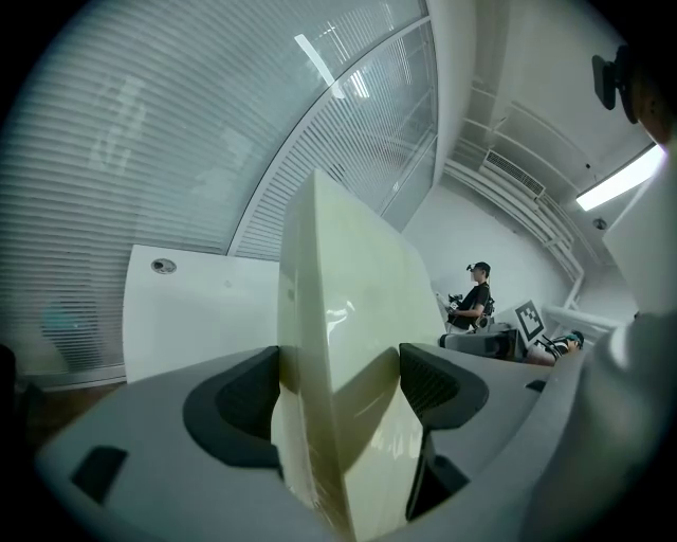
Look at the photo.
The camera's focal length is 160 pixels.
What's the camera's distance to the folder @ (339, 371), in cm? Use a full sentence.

Relative to the camera, the folder @ (339, 371) sits at a depth of 6.3 centimeters.

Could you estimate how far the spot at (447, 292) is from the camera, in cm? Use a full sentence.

From where the picture was taken, the spot at (447, 292) is about 199.1 centimeters away.

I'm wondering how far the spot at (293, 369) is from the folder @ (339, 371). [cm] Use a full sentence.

distance from the folder @ (339, 371) to the spot at (293, 369) is roughly 2.5 centimeters

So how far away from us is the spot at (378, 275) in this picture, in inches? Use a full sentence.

Relative to the camera, the spot at (378, 275) sits at a depth of 4.2 inches.

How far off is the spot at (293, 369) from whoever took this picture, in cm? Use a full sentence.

In this image, the depth of the spot at (293, 369) is roughly 7.0 centimeters.

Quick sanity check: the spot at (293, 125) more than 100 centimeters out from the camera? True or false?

False

